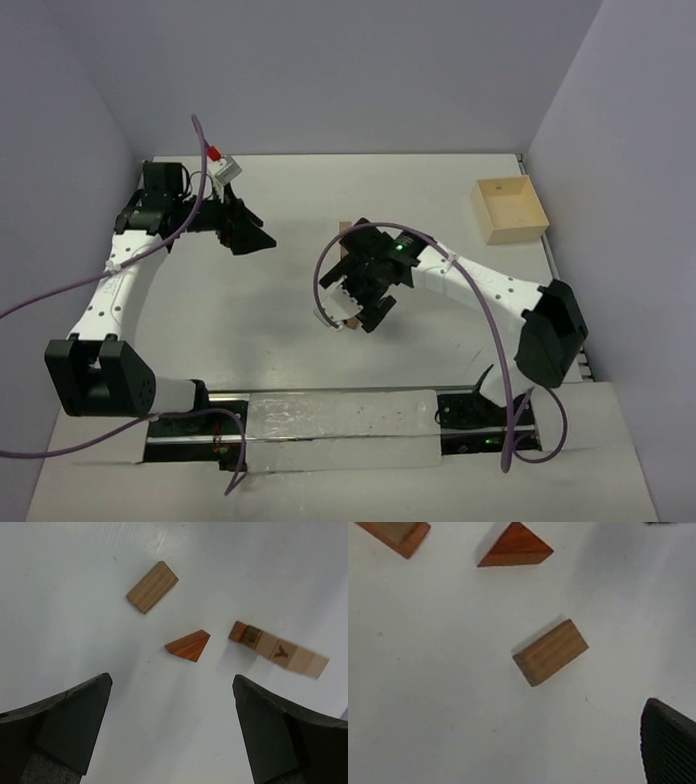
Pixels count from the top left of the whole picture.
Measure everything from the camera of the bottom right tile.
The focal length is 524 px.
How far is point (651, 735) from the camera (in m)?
0.136
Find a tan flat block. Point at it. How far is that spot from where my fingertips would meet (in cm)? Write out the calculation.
Where the fingertips would meet: pixel (486, 706), depth ≈ 14.9 cm
Tan flat block: pixel (551, 652), depth ≈ 42.4 cm
Ahead = object depth − fingertip depth = 42.4 − 14.9 = 27.5 cm
Right of the fingertips ≈ 4.1 cm
Down from the fingertips ≈ -1.1 cm
Straight-line distance = √(ahead² + right² + down²) = √(27.5² + 4.1² + (-1.1)²) = 27.8 cm
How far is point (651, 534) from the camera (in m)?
0.519
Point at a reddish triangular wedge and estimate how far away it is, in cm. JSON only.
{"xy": [515, 545], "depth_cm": 41.7}
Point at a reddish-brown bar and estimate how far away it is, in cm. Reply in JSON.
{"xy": [416, 540], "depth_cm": 40.1}
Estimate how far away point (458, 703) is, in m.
0.398
